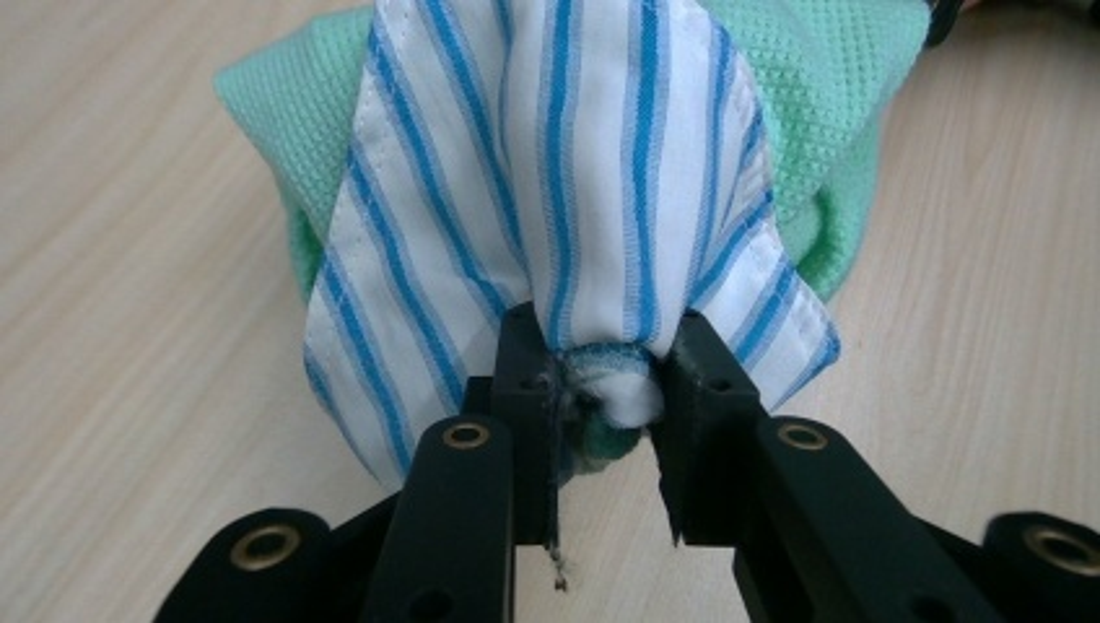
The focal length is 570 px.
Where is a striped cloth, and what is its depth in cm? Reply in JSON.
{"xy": [556, 185], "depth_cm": 8.3}
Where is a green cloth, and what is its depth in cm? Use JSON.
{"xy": [831, 48], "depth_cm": 9.8}
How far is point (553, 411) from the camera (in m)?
0.081
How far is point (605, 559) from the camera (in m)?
0.172
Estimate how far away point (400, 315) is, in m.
0.099
